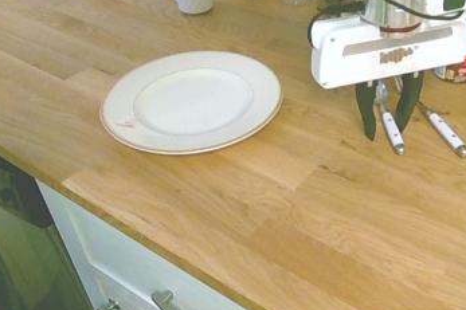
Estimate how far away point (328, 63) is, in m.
0.599
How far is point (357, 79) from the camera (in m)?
0.624
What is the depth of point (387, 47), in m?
0.611
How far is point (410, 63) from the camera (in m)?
0.632
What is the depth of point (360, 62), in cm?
61.1
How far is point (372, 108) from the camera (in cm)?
66.3
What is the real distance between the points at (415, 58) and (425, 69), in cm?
2.9
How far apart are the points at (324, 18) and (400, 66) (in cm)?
11.5
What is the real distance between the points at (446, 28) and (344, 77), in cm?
13.4
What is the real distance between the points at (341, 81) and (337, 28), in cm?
6.6
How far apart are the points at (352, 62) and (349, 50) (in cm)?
1.5
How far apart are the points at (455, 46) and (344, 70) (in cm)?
14.3
